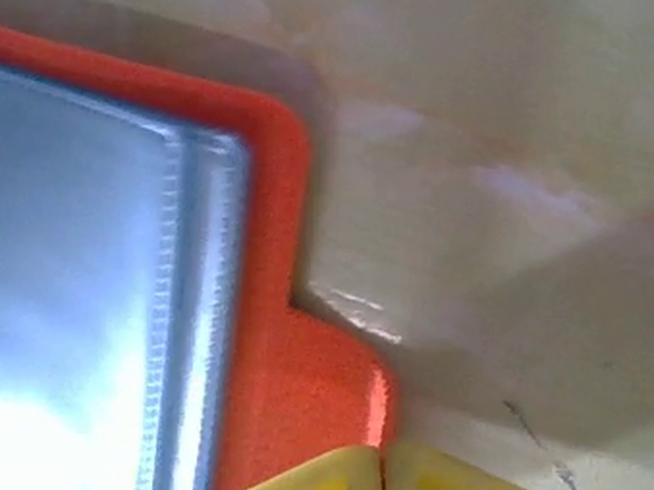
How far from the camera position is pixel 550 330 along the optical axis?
9.7 centimetres

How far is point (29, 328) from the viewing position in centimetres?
11.4

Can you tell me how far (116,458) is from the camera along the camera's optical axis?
0.117m

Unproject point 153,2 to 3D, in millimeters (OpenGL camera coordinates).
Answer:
(-24, 33, -102)

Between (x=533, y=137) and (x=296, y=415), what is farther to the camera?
(x=296, y=415)

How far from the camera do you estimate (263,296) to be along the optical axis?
10.7cm

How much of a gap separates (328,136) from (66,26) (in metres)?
0.043

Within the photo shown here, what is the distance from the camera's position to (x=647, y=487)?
0.327 feet

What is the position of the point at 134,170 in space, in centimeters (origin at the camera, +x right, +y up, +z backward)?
(-2.5, 1.0, -9.8)

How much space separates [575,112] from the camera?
8.7cm

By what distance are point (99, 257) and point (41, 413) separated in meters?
0.031

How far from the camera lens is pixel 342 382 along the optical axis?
0.109 metres

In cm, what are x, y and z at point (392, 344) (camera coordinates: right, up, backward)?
(0.9, -1.4, -10.7)

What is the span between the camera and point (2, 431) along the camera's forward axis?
125 millimetres

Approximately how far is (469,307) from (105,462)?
61mm

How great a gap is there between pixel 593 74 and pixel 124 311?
2.71 inches

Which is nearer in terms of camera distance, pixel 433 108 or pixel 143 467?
pixel 433 108

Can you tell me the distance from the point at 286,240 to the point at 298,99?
1.9 cm

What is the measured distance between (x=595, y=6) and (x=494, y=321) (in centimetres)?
4.2

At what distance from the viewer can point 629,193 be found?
0.288 feet
